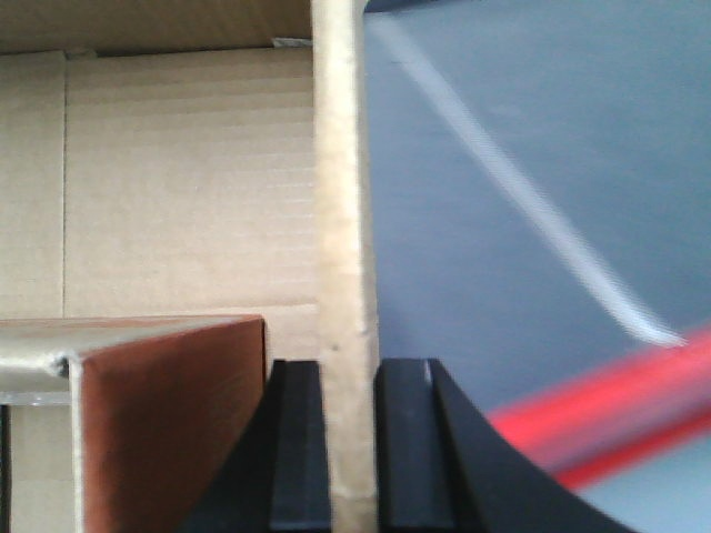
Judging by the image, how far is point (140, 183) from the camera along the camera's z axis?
290 millimetres

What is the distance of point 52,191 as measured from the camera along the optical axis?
0.958 ft

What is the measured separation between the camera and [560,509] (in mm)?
66

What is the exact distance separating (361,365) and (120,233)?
224 mm

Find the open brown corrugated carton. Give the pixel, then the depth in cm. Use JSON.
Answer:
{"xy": [179, 179], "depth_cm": 28.9}

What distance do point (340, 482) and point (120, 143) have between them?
0.826ft

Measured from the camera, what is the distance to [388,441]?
0.288ft

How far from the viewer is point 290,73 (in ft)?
0.96

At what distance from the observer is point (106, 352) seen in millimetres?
121

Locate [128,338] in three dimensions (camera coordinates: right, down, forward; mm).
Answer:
(-57, 23, 139)

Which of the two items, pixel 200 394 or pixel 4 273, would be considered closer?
pixel 200 394

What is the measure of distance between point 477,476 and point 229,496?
33 millimetres

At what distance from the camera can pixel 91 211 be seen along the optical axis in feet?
0.95

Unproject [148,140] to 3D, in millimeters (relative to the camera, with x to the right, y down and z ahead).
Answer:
(-110, -58, 293)

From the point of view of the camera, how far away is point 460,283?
1.975ft

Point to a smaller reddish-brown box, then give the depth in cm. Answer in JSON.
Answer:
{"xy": [168, 422], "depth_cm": 15.1}

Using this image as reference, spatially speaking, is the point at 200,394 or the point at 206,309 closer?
the point at 200,394

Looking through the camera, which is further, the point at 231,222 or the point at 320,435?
the point at 231,222
